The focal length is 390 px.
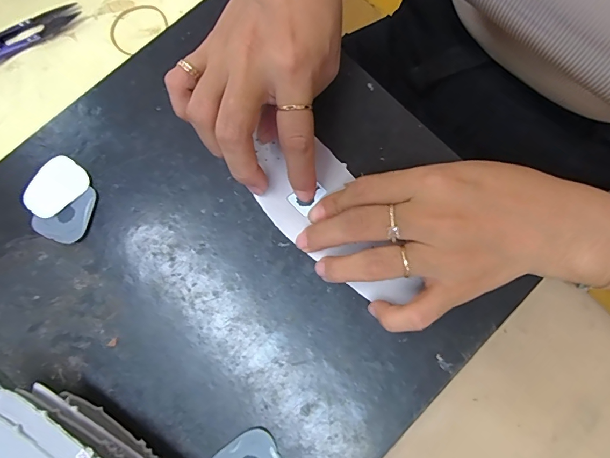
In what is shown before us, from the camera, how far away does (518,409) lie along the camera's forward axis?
0.782ft

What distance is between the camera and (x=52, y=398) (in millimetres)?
210

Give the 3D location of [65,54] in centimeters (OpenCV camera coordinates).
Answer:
(-18.3, -13.4, 31.0)

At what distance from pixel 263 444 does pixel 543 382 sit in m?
0.18

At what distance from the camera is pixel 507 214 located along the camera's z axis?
0.616 feet

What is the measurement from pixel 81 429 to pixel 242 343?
0.09 metres

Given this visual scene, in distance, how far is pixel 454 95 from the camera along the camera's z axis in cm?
34.2

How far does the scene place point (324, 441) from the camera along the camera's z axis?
222 millimetres

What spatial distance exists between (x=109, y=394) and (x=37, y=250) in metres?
0.10

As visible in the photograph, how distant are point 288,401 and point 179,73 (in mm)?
200

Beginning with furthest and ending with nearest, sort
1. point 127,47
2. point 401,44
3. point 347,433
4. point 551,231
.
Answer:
point 401,44, point 127,47, point 347,433, point 551,231

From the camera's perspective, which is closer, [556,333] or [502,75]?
[556,333]

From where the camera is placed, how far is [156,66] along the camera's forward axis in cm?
27.3

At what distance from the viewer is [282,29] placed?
0.20 metres

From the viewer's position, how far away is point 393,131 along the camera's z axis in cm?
25.7

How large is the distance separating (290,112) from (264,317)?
0.12 m

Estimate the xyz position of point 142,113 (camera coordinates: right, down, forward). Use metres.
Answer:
(-0.108, -0.078, 0.267)

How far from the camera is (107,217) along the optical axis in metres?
0.26

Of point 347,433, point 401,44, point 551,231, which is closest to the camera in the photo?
point 551,231

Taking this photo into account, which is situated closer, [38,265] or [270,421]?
[270,421]

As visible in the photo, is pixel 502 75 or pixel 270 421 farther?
pixel 502 75

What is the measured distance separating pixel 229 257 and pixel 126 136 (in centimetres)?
10.8

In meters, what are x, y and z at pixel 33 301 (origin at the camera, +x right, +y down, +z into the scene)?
(-0.163, 0.044, 0.246)
